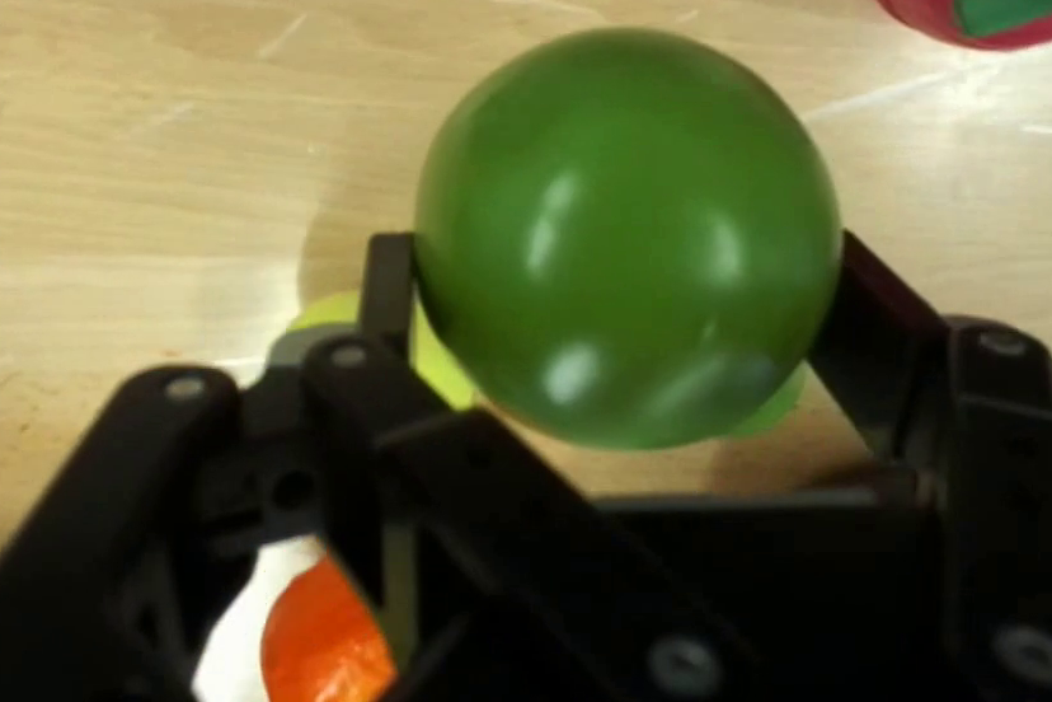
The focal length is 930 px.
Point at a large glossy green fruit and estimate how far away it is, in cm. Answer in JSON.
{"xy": [629, 229], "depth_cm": 12.8}
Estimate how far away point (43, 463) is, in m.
0.320
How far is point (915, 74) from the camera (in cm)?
24.6
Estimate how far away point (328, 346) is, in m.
0.118
